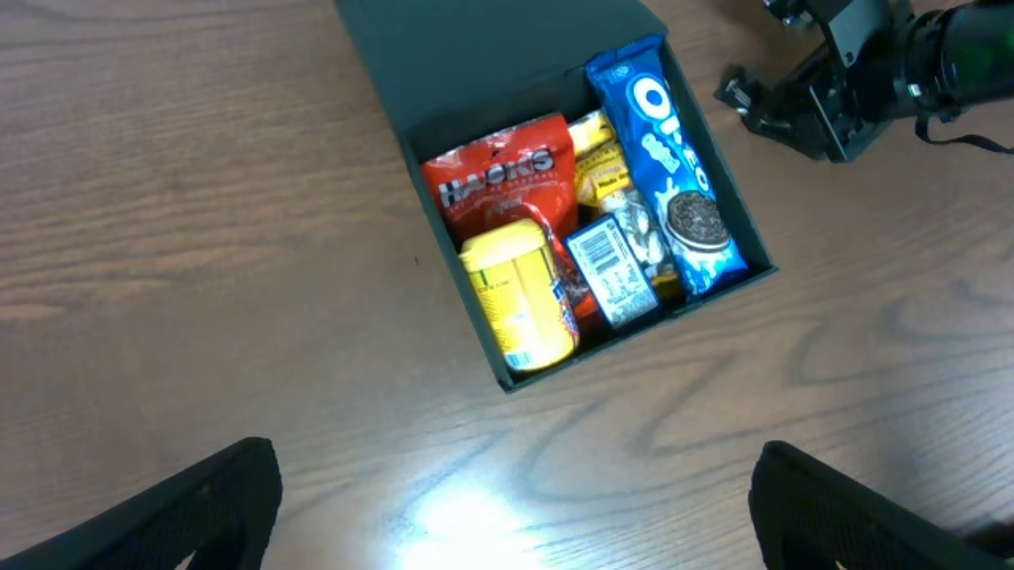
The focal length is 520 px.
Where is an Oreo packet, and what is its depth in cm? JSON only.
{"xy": [625, 70], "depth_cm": 33.6}
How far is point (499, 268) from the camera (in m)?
0.316
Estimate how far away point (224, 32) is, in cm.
40.7
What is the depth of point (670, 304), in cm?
36.0
